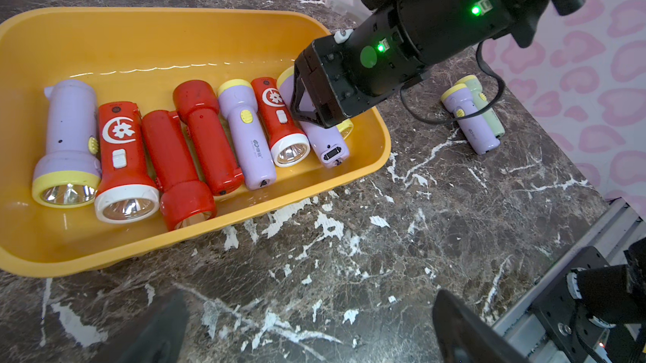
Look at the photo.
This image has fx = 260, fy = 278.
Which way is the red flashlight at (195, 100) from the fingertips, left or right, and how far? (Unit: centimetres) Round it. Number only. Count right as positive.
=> -12
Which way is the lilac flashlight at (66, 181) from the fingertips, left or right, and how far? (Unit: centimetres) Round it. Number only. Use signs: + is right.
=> -20
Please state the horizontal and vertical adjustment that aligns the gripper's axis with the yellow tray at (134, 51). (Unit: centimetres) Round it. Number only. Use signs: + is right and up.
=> -21, 6
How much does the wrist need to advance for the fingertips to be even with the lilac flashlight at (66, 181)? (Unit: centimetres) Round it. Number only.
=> 11
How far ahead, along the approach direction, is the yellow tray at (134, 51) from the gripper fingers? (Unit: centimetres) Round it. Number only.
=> 26
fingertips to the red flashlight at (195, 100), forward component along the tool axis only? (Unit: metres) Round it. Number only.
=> 0.21
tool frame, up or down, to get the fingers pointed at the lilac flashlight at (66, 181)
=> down
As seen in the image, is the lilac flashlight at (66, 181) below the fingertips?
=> no
